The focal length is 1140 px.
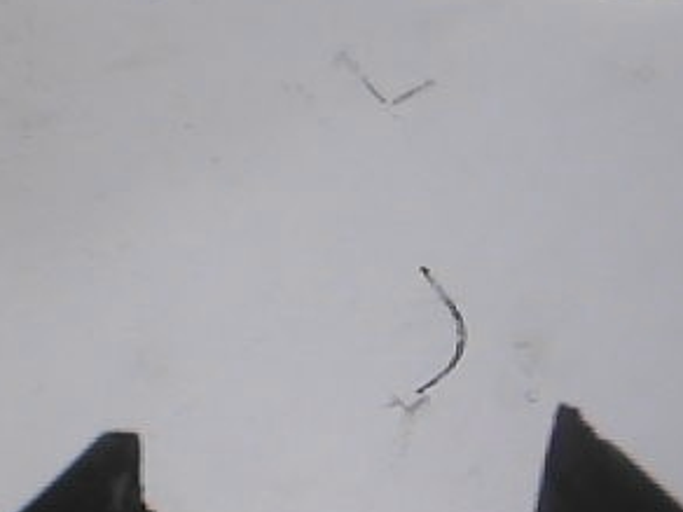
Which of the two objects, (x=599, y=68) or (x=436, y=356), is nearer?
(x=436, y=356)

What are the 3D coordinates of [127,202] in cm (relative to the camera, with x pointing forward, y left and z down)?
(37.5, 7.0, -1.8)

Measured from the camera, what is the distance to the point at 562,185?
14.68 inches

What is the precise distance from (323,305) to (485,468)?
2.78 inches

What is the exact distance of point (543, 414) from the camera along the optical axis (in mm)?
340

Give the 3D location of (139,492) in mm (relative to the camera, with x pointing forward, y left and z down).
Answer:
(113, 20, 23)

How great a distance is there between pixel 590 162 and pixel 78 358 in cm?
17.6

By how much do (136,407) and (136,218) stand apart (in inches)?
2.52

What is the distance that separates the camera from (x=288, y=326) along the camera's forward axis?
35.5cm

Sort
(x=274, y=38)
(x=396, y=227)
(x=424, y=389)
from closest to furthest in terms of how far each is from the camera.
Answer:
(x=424, y=389) < (x=396, y=227) < (x=274, y=38)

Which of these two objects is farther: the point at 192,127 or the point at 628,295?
the point at 192,127

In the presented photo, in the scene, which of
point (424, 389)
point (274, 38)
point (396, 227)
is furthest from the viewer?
point (274, 38)

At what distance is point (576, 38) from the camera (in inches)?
15.64

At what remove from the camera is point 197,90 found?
1.288ft

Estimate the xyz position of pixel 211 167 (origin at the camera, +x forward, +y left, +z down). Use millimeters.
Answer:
(380, 43, -29)

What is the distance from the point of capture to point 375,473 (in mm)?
334

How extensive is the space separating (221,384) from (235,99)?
10.2cm

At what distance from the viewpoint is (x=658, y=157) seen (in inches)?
14.82

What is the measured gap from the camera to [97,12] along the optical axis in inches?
16.01

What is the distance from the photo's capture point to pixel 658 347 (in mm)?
349

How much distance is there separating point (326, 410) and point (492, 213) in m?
0.08
